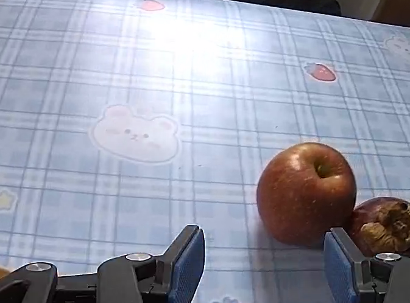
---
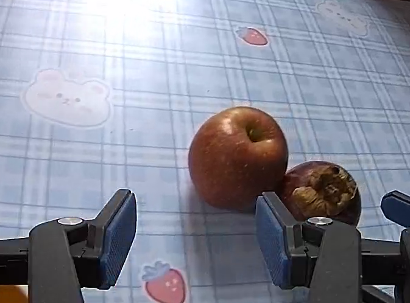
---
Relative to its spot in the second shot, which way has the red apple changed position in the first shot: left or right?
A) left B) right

B

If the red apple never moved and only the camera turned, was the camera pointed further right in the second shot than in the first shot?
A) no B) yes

B

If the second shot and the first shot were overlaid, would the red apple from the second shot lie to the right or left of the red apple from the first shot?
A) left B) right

A

